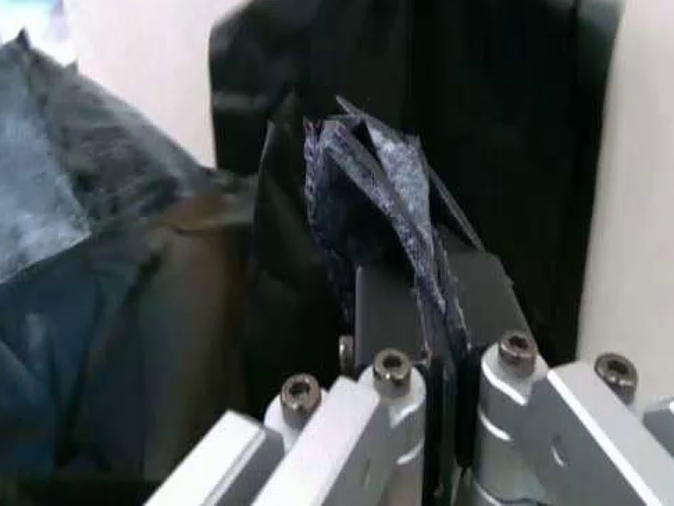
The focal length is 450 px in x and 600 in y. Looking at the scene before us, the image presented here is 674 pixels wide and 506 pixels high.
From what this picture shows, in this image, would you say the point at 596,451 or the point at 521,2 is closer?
the point at 596,451

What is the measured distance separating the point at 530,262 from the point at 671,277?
0.109 meters

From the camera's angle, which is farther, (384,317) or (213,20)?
(213,20)

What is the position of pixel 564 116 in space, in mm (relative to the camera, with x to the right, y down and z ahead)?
(161, -72, 308)

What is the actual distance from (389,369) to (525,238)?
1.019 feet

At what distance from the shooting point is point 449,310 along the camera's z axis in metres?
0.101

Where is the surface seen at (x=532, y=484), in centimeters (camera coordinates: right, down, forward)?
(3.8, 3.4, 8.6)

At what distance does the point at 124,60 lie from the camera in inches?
25.16

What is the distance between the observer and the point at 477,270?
4.34 inches

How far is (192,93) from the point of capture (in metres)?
0.586

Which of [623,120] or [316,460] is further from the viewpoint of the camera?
[623,120]

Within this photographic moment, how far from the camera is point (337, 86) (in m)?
0.384

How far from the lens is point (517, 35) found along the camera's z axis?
307 millimetres

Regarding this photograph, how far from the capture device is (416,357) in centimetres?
9.2

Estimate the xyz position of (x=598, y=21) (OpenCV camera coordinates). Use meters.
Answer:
(0.167, -0.111, 0.275)

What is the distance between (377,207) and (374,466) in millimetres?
56

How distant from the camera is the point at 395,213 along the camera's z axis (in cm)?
11.0

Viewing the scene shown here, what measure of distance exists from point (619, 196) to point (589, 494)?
344 millimetres

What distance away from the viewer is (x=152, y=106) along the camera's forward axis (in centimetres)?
64.1

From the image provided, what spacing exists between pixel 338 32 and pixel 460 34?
3.91 inches

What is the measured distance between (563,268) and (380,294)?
302mm

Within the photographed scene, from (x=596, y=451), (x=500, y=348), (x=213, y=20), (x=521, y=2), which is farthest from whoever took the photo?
(x=213, y=20)

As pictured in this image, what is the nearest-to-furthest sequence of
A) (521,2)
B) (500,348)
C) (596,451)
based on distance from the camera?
1. (596,451)
2. (500,348)
3. (521,2)
